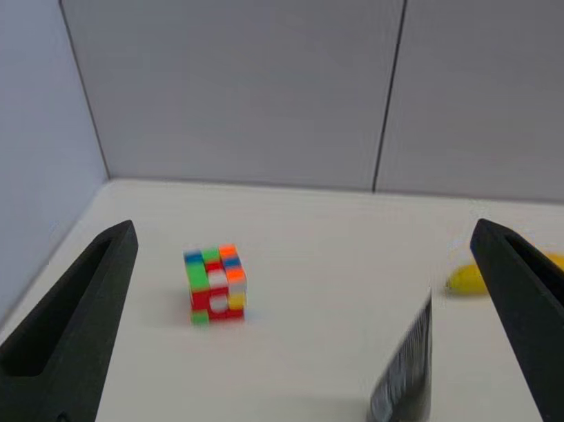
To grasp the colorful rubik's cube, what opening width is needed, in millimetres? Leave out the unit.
54
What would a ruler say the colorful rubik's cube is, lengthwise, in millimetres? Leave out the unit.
75
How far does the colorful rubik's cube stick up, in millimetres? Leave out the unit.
57
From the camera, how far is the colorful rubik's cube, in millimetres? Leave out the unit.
436
